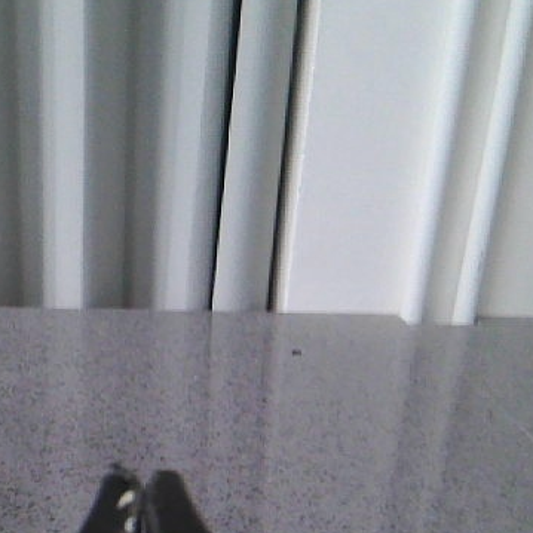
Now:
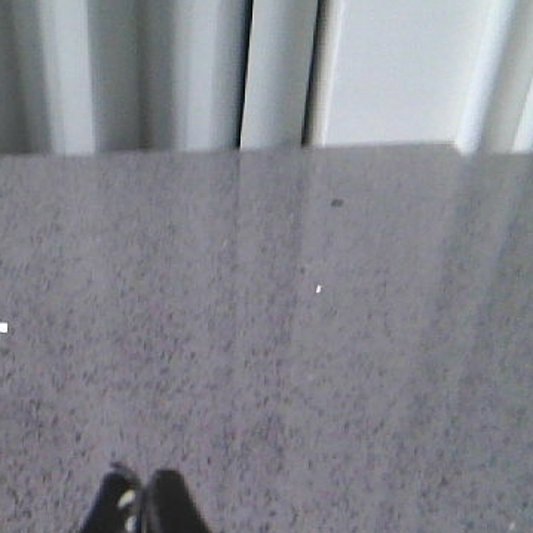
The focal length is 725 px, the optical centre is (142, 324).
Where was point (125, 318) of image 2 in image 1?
[101, 429]
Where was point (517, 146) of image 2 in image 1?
[455, 319]
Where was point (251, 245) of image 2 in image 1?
[219, 380]
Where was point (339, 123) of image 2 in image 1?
[298, 297]
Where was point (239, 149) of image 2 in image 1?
[211, 310]
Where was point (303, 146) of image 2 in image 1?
[267, 311]
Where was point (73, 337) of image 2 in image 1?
[52, 442]
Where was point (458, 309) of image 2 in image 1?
[403, 434]
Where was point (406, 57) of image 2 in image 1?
[352, 239]
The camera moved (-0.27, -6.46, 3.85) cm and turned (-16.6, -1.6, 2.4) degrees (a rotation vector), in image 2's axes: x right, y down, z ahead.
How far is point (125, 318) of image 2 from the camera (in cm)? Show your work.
In image 1: (101, 429)
Lens distortion: small
With the camera's turn undone = (101, 429) rotated by (16.6, 1.6, -2.4) degrees = (121, 219)
Disparity in y = 219 - 318 = -99 px
Pixels from centre = 219 - 324 = -105 px
Depth = (focal length · move down - pixels from centre · move ahead) / disparity = (725 · (-6.46) - (-105) · 3.85) / (-99) = (-4683.5 - (-404.25)) / (-99) = -4279.25 / (-99) = 43.2 cm
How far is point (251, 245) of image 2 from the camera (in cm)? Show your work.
In image 1: (219, 380)
Lens distortion: small
With the camera's turn undone = (219, 380) rotated by (16.6, 1.6, -2.4) degrees = (239, 164)
Disparity in y = 164 - 245 = -81 px
Pixels from centre = 164 - 324 = -160 px
Depth = (focal length · move down - pixels from centre · move ahead) / disparity = (725 · (-6.46) - (-160) · 3.85) / (-81) = (-4683.5 - (-616)) / (-81) = -4067.5 / (-81) = 50.2 cm
